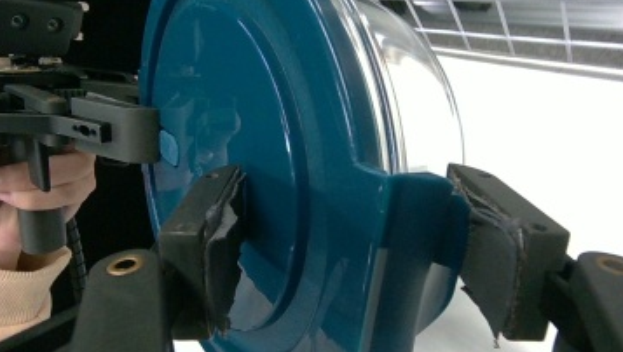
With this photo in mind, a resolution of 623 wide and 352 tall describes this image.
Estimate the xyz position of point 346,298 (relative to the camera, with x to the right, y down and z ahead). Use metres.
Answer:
(0.007, 0.024, 0.073)

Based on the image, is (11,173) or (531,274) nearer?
(531,274)

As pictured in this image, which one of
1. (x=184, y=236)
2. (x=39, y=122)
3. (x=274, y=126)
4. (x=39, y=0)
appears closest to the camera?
(x=184, y=236)

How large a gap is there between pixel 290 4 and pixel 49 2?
0.21 metres

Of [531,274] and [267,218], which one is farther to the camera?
[267,218]

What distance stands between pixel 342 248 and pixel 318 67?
35 mm

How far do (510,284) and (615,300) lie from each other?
0.01 meters

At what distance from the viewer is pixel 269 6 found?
84 mm

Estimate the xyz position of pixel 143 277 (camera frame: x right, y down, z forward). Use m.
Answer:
(-0.025, 0.015, 0.058)

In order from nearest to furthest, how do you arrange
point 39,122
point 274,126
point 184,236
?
point 184,236 < point 274,126 < point 39,122

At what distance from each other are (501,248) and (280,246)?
4.6 cm

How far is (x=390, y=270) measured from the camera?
67mm

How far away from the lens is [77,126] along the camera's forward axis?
15.5 centimetres

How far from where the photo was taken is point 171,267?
64 mm

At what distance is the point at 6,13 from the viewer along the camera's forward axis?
19.1 centimetres

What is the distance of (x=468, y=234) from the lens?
0.256 feet

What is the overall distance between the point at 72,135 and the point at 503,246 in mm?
165

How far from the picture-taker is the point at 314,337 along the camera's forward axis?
3.31 inches

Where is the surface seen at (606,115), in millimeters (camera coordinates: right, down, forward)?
(214, -44, 272)

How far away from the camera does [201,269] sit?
65 mm

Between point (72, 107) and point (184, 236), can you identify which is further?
point (72, 107)

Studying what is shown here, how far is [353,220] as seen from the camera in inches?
2.72
